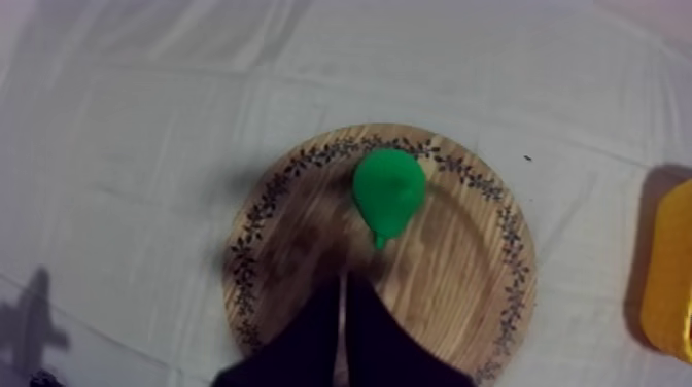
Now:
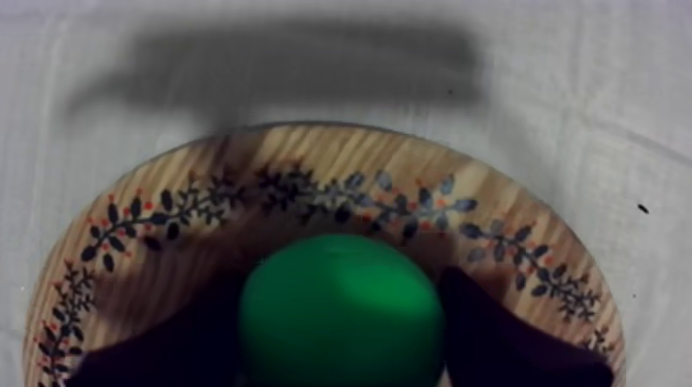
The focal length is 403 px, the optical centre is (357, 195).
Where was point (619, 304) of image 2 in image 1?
[520, 201]
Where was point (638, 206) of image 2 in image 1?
[525, 157]
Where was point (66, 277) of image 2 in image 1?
[272, 181]
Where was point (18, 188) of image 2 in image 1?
[243, 149]
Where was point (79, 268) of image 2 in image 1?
[280, 176]
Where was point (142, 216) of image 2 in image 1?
[313, 154]
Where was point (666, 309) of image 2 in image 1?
[555, 210]
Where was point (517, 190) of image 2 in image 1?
[453, 144]
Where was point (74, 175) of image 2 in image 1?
[278, 143]
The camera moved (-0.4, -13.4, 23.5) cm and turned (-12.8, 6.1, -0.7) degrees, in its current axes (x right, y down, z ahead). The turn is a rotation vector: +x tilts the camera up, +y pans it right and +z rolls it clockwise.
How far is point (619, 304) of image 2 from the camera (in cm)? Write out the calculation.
In image 1: (520, 201)
Lens distortion: too large to triangulate
Estimated depth ≈ 16.2 cm
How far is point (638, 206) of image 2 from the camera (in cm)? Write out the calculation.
In image 1: (525, 157)
Lens distortion: too large to triangulate
Estimated depth ≈ 16.0 cm
